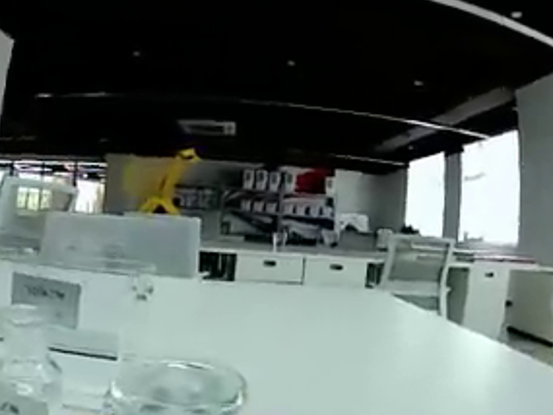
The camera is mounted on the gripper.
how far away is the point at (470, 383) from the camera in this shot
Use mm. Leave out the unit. 405
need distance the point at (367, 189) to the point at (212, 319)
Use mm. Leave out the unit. 5197
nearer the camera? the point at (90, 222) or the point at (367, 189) point at (90, 222)
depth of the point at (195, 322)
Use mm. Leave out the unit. 595
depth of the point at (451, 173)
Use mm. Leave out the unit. 5385
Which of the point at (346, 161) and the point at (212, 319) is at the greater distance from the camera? point at (346, 161)
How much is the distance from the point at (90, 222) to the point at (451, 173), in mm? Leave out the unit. 5273
